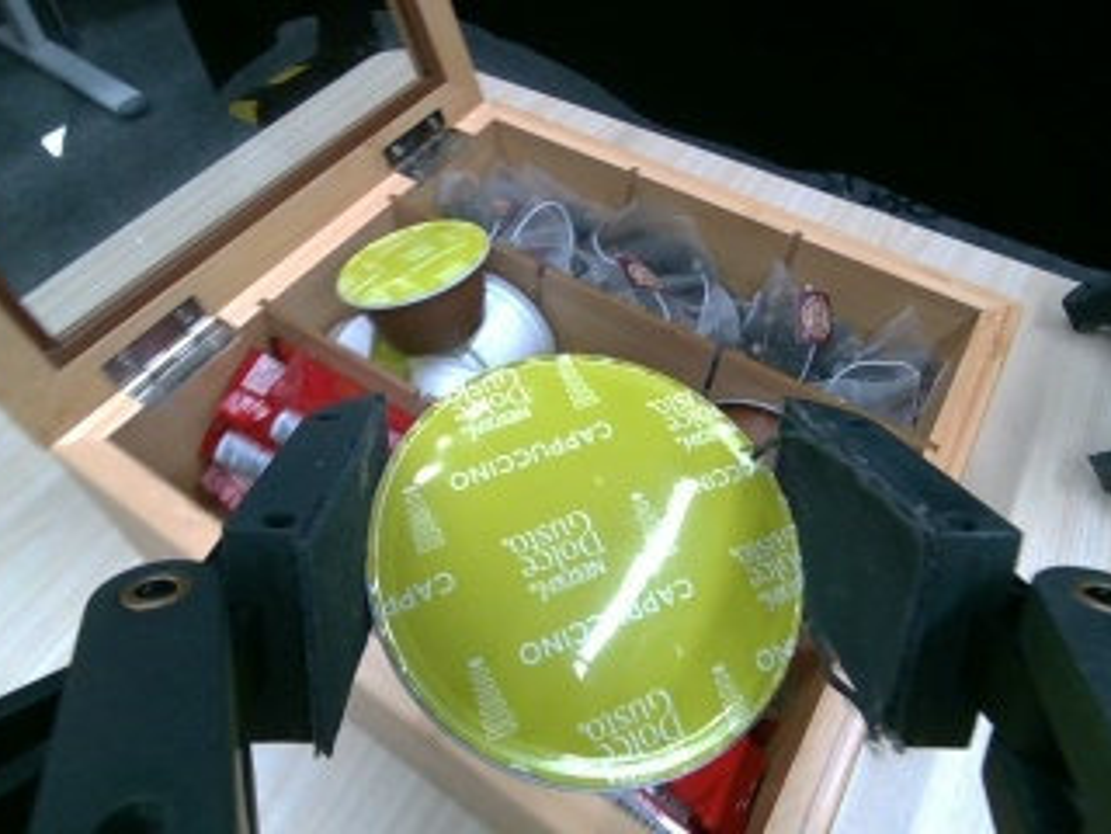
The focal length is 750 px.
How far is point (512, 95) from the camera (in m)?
0.466
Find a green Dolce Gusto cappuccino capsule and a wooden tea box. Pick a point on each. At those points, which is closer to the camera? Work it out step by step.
Green Dolce Gusto cappuccino capsule: at (585, 561), depth ≈ 8.5 cm
Wooden tea box: at (105, 356), depth ≈ 23.3 cm
Depths: 8.5 < 23.3
Closer to the camera: green Dolce Gusto cappuccino capsule
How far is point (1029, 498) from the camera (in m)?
0.299
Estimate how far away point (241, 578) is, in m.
0.069
